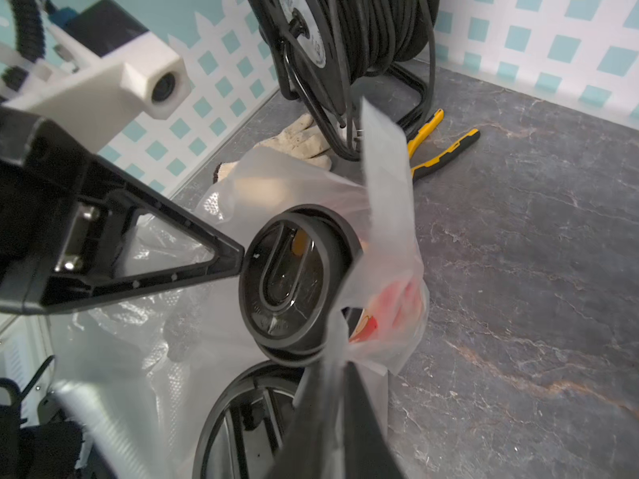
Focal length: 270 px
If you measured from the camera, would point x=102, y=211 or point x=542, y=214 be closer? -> point x=102, y=211
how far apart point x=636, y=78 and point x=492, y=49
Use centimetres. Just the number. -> 18
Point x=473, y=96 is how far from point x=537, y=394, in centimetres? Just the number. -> 38
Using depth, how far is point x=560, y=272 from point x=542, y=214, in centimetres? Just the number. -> 7
